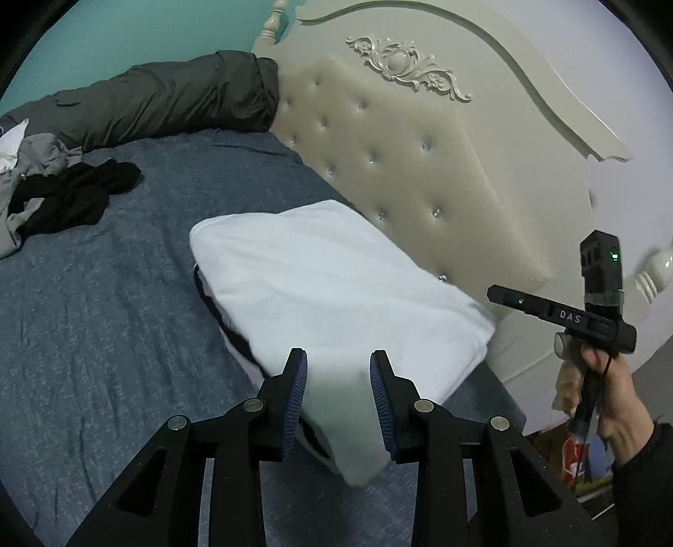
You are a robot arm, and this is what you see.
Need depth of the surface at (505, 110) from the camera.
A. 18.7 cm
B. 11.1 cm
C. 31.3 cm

C

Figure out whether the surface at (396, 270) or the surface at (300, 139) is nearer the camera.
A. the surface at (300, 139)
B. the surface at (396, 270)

B

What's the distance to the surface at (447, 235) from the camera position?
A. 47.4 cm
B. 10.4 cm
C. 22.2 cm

A

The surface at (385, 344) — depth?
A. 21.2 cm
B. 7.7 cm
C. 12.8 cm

A

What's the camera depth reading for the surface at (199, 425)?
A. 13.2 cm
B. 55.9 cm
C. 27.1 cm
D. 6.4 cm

D

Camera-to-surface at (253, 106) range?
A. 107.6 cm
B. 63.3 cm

B

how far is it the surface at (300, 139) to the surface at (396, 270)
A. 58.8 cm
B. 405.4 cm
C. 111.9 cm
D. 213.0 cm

A

